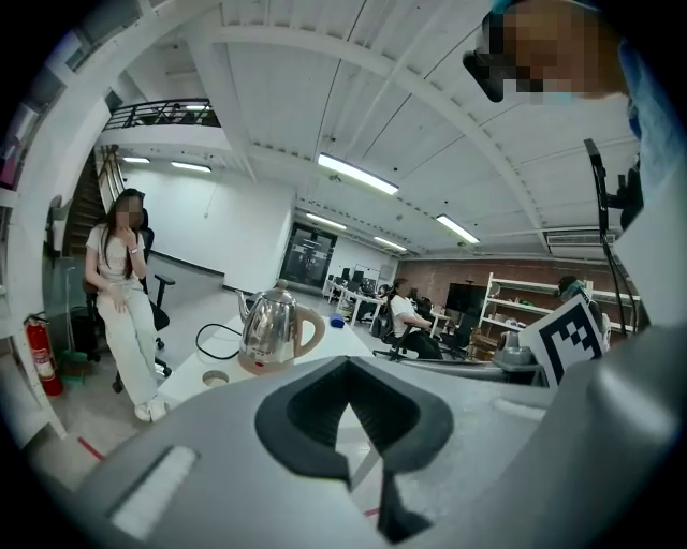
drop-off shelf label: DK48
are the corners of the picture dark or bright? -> the corners are dark, with a black rounded border from the fisheye lens.
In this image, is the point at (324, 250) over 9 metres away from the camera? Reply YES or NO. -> NO
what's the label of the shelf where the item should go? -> it should go to the shelf labelled DK48.
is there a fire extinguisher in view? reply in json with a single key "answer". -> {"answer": "yes"}
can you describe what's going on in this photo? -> it's a wide fisheye view of a bright indoor workspace with desks, office chairs and shelves, seen past a dark gripper at the bottom. a few people are around, including one seated on the left with long dark hair and one sitting further back. there's also a white table with things on it and a black and white square marker on the right.
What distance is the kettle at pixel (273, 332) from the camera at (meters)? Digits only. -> 0.34
